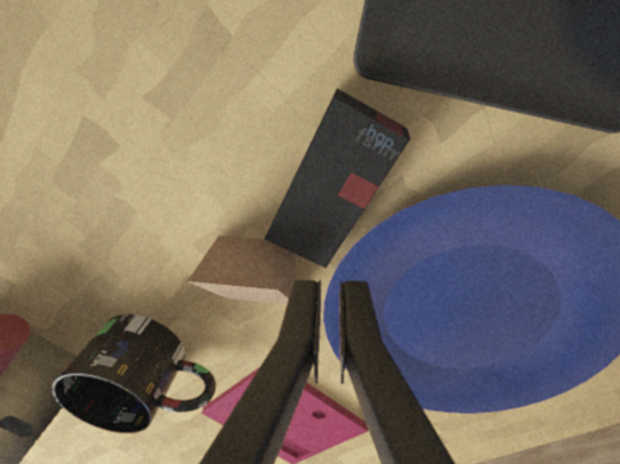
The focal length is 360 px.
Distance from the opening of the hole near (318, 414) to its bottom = 0.5 centimeters
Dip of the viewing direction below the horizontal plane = 59 degrees
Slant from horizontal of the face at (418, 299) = 0 degrees
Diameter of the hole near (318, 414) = 1.4 centimeters
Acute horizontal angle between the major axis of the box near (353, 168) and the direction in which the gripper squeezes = 63 degrees
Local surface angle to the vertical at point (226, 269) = 0 degrees
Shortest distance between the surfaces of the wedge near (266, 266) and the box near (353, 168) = 0.6 centimeters
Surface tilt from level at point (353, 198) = 0 degrees
